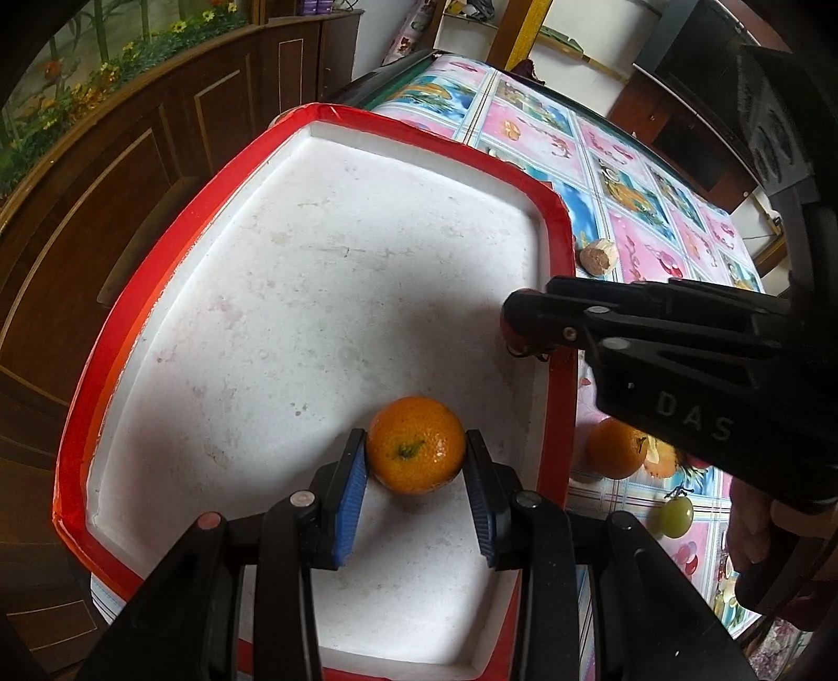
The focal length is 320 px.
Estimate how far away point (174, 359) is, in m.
0.117
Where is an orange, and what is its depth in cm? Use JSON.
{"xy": [414, 438], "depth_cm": 9.6}
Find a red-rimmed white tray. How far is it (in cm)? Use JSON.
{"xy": [341, 273], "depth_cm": 15.4}
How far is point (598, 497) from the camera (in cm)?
14.3
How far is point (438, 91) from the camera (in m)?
0.274
